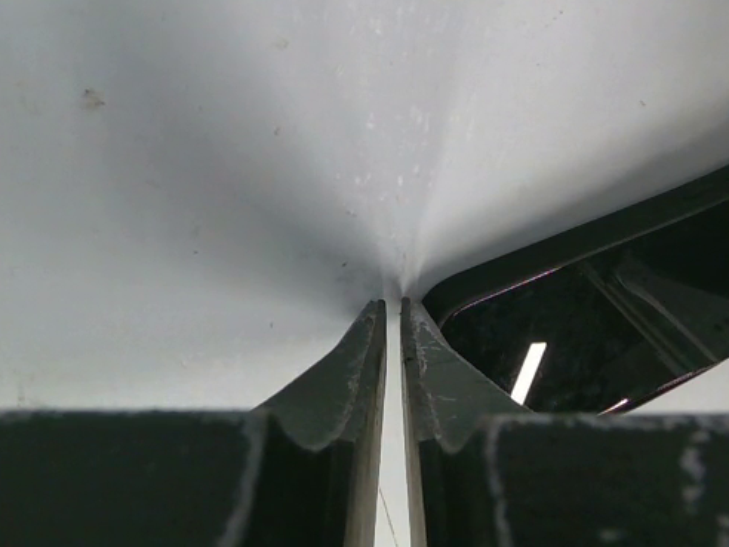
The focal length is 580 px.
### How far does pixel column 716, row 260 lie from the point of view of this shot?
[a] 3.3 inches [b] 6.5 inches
[b]

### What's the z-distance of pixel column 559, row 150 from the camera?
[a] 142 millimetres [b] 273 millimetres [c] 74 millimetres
[a]

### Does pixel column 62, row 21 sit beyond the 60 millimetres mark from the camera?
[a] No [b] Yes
[b]

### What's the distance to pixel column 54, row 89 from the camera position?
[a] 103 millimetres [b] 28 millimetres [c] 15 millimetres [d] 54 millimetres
[a]

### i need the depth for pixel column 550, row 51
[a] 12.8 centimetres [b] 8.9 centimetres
[a]

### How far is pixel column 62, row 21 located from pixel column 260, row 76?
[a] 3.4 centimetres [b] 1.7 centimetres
[a]

